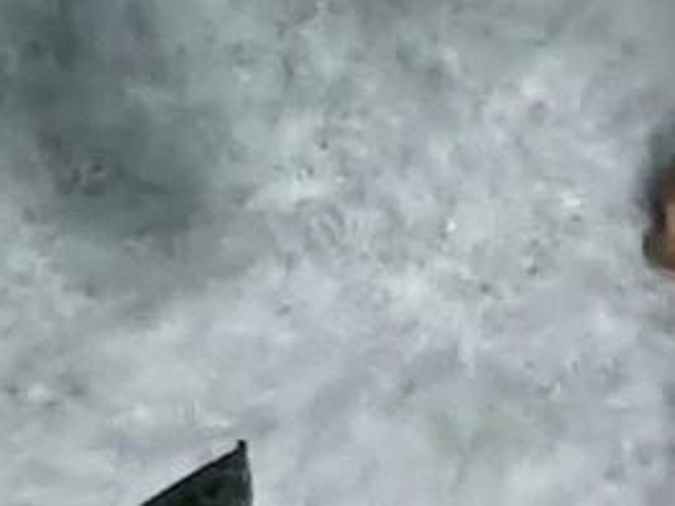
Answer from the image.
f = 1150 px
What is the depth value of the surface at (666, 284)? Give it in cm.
15.6 cm.
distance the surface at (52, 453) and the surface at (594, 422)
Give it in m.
0.073 m.
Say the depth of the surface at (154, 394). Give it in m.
0.142 m.
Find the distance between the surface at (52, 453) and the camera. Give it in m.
0.141 m.
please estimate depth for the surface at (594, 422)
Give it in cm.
15.9 cm.
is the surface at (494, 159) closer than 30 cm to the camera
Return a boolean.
True
